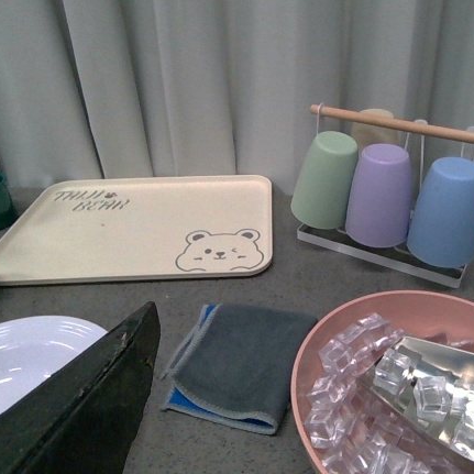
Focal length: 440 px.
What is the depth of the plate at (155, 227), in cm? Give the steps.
Real span ≈ 38.3 cm
Edges: (4, 234), (270, 224)
Span in pixels = √((270 - 4)² + (234 - 224)²) = 266 px
Distance from the camera = focal length · real span / span in pixels = 440 · 38.3 / 266 = 63.4 cm
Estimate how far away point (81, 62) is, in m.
0.623
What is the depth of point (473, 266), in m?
0.576
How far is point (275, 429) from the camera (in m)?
0.367
